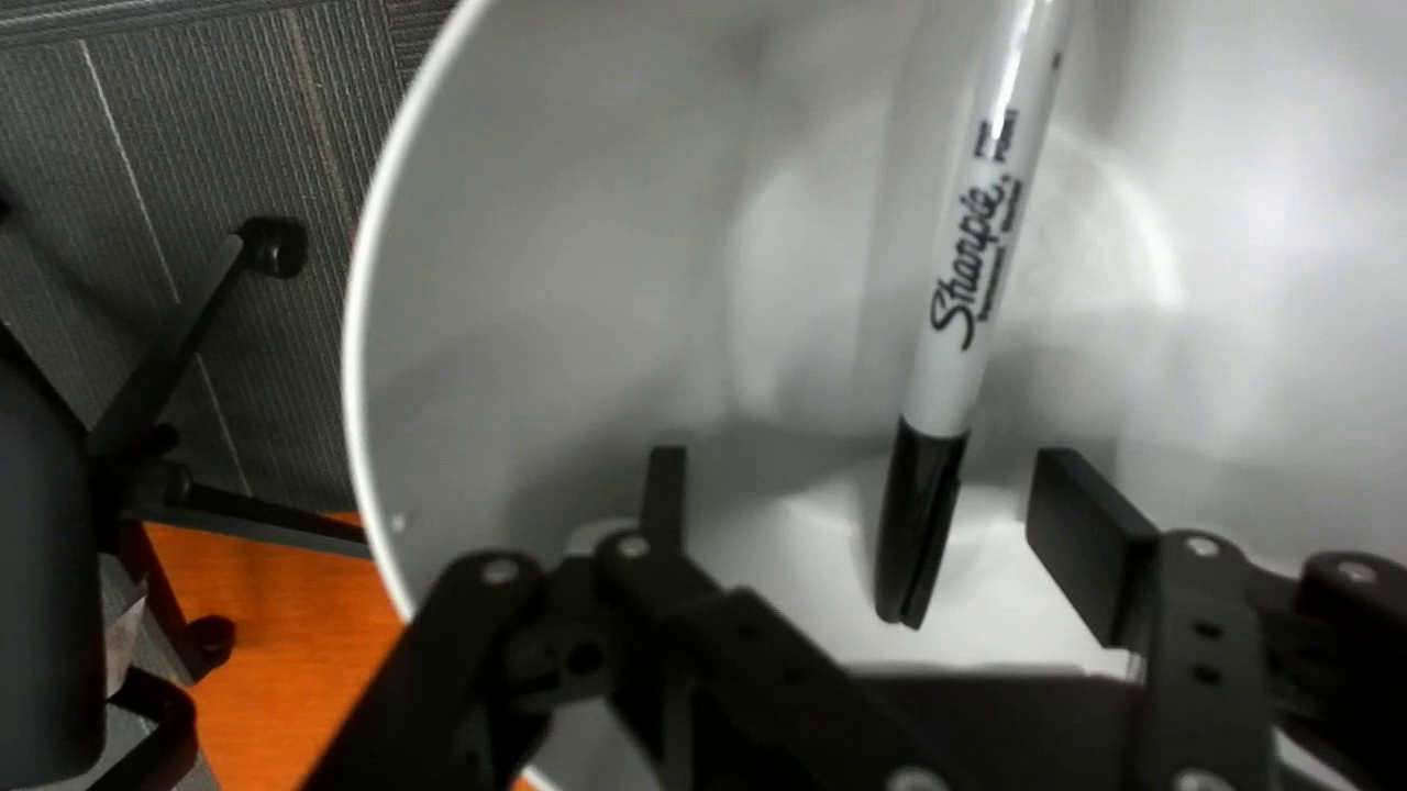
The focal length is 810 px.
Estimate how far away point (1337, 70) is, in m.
0.120
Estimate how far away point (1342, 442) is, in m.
0.146
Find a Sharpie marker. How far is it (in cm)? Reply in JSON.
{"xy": [967, 297], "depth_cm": 13.8}
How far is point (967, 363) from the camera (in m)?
0.144
